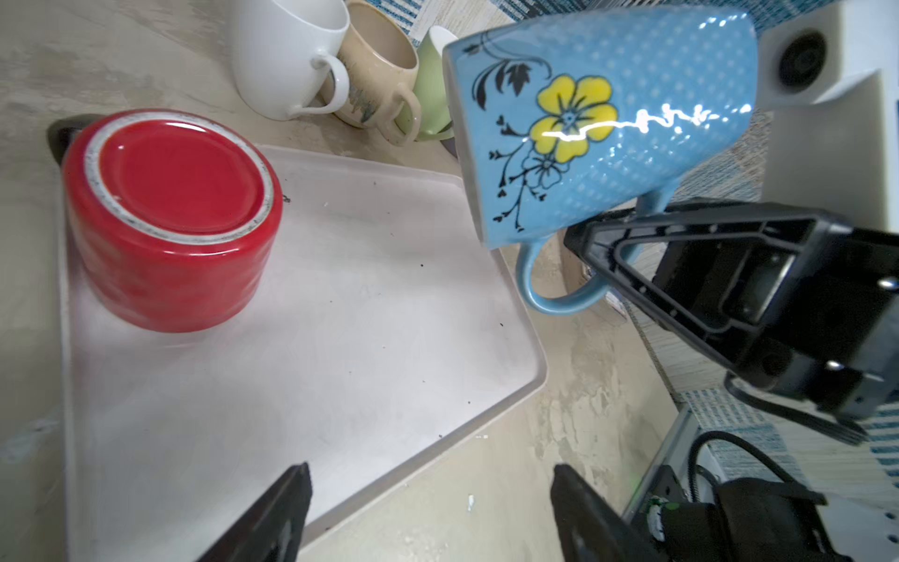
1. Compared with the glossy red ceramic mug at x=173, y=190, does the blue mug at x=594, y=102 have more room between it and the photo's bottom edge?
yes
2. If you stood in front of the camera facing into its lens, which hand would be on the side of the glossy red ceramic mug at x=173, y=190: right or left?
right
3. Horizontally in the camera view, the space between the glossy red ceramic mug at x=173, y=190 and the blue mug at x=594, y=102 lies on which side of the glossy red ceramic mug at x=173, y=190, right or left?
right
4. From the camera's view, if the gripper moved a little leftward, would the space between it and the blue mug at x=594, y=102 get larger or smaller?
larger
